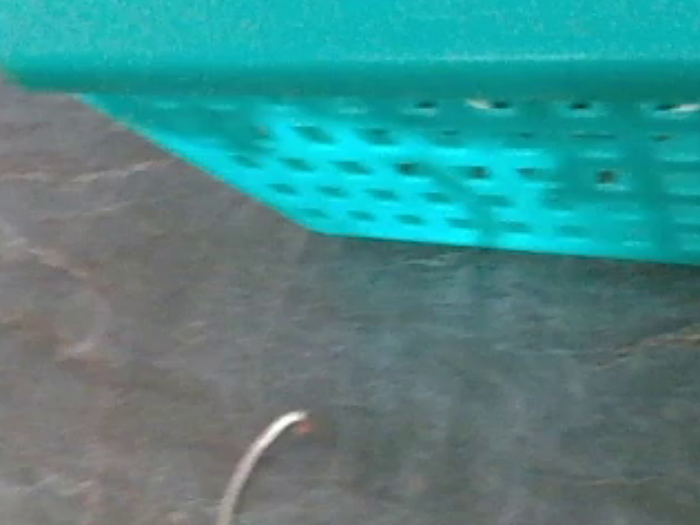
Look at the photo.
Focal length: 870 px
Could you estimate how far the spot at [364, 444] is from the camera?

17.1 centimetres

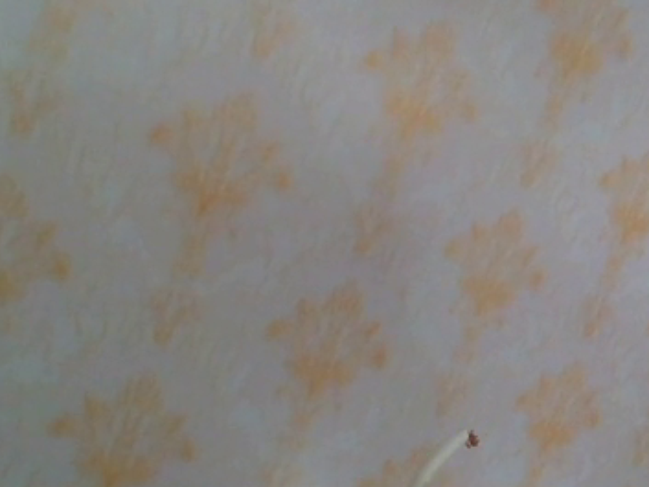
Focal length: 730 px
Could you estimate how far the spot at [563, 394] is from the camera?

37.8 centimetres

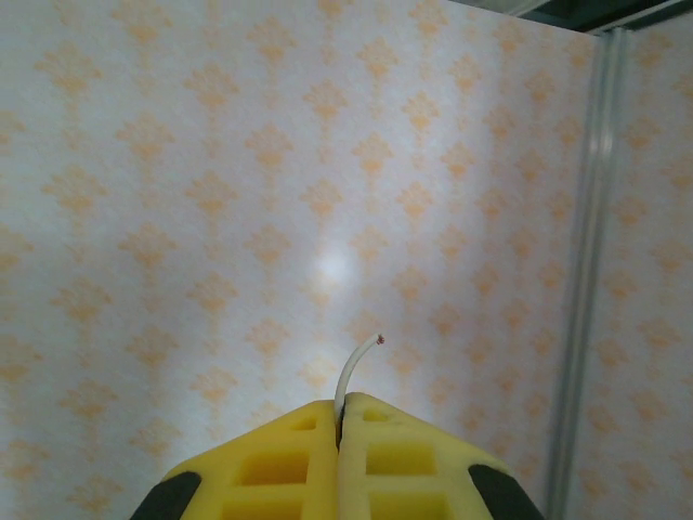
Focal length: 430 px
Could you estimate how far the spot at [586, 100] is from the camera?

70.8 centimetres

